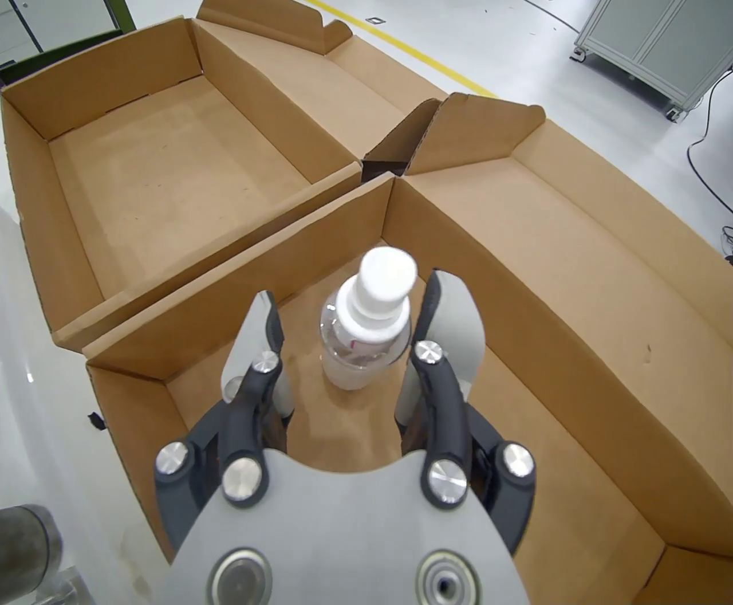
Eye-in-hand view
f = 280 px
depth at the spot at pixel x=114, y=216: 0.242 meters
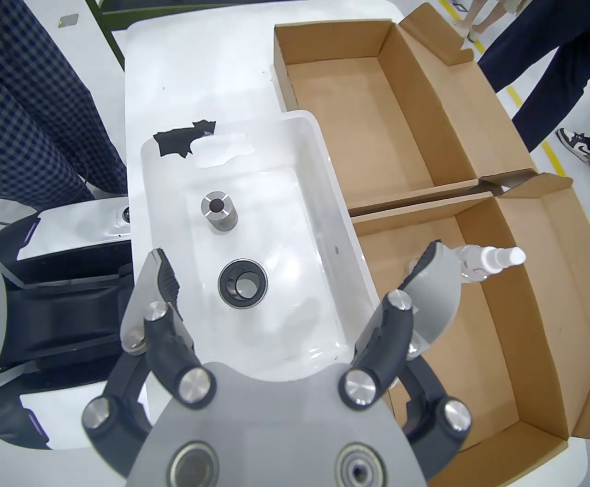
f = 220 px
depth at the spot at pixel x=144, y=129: 0.342 meters
